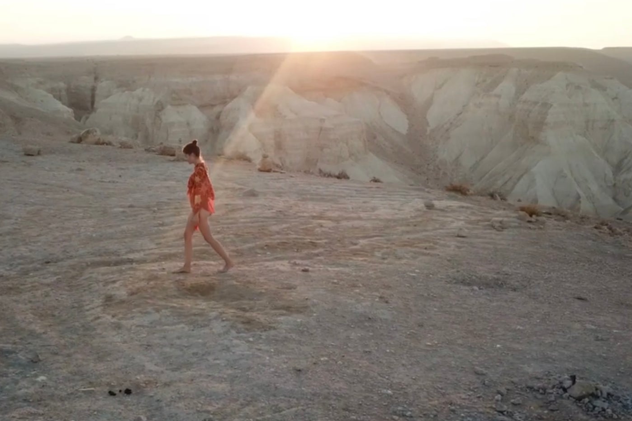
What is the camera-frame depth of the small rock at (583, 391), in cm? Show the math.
Opposite edges: (567, 393), (595, 384)
Actual size across the line of sight ≈ 20.9 cm
Size in the image = √((595 − 567)² + (393 − 384)²) = 29 px
Focal length ≈ 630 px
Distance = focal length × actual size ÷ size in the image = 630 × 20.9 ÷ 29 = 454.0 cm
